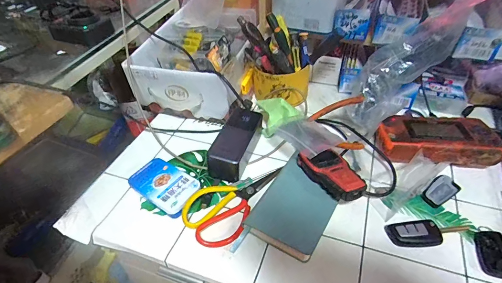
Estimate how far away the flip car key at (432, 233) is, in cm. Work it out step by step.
Opposite edges: (384, 228), (469, 228)
Actual span ≈ 11.4 cm
Span in the image = 469 − 384 = 85 px
Focal length ≈ 310 px
Distance = focal length × actual span ÷ span in the image = 310 × 11.4 ÷ 85 = 41.6 cm
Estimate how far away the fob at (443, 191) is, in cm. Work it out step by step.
Opposite edges: (452, 179), (427, 204)
Actual span ≈ 5.3 cm
Span in the image = √((452 − 427)² + (204 − 179)²) = 35 px
Distance = focal length × actual span ÷ span in the image = 310 × 5.3 ÷ 35 = 46.9 cm
